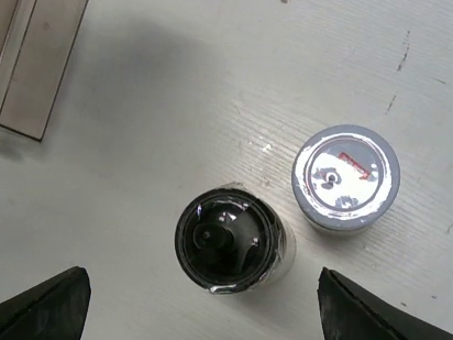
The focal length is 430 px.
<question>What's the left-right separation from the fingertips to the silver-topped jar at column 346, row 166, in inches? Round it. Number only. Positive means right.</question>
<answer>3</answer>
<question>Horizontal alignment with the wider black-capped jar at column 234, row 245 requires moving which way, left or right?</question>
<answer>right</answer>
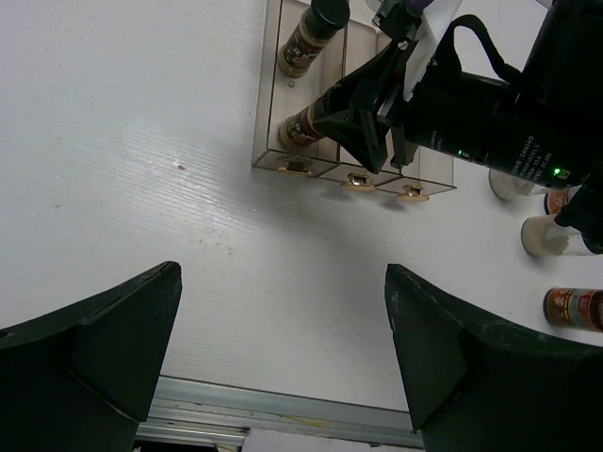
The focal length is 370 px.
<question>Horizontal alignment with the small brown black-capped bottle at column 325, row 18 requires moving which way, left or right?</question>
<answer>right</answer>
